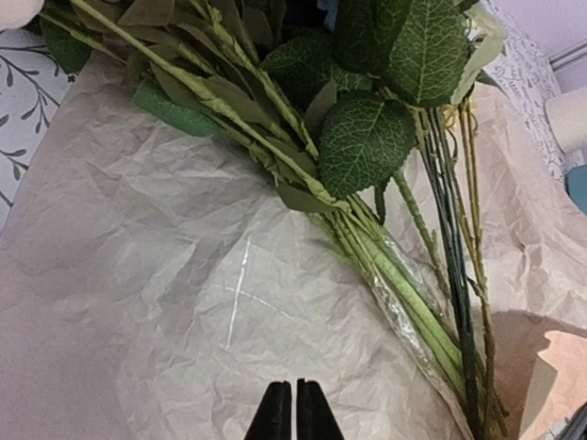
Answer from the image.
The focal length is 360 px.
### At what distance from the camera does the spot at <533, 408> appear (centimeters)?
14.3

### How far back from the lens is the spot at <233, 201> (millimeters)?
159

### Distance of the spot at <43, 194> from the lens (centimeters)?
11.8

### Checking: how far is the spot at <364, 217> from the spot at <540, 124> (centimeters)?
47.8

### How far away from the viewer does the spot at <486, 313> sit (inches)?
8.0

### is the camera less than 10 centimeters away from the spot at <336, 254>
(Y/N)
N

